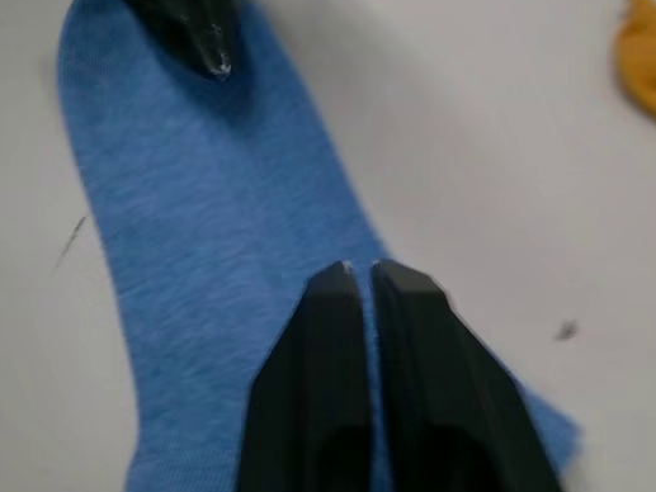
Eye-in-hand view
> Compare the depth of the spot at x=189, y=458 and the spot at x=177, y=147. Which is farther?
The spot at x=177, y=147
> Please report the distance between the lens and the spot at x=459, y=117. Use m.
Approx. 0.187 m
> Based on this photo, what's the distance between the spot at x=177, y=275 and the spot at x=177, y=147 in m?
Approx. 0.044 m
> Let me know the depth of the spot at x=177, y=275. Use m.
Approx. 0.137 m
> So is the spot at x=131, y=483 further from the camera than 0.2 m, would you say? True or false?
False
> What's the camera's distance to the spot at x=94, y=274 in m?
Approx. 0.147 m
